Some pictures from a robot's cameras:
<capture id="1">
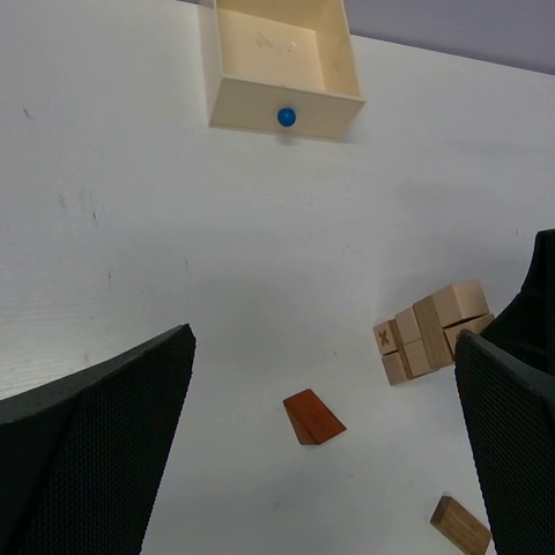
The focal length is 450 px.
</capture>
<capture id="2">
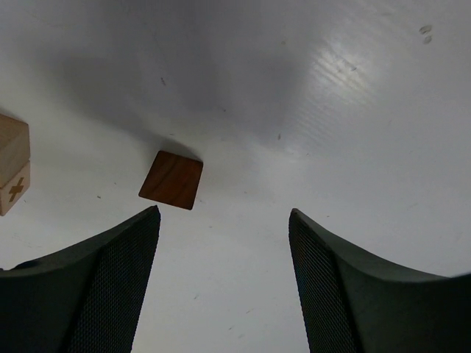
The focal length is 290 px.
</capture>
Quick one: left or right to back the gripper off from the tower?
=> right
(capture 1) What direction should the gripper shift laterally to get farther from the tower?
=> left
